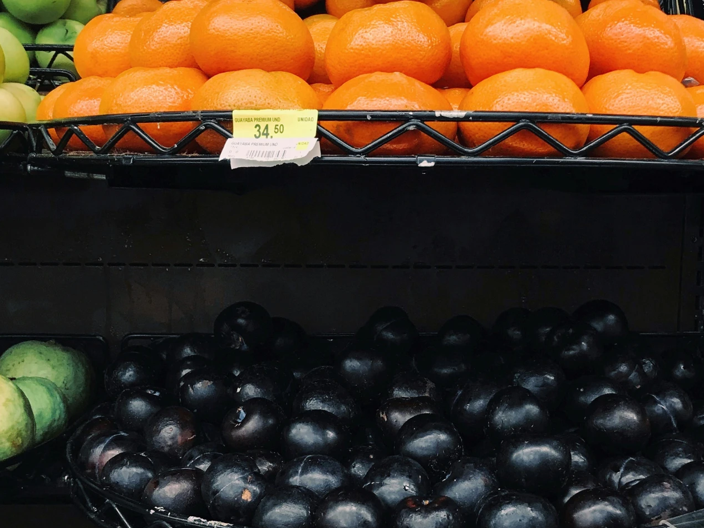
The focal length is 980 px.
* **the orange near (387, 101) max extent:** 3.2 in
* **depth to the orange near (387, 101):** 23.3 in
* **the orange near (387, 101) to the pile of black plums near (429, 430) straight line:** 8.4 in
